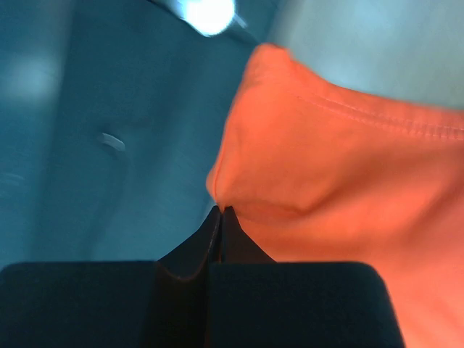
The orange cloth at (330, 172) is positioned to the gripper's right.
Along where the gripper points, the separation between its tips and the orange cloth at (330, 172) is 3.8cm.
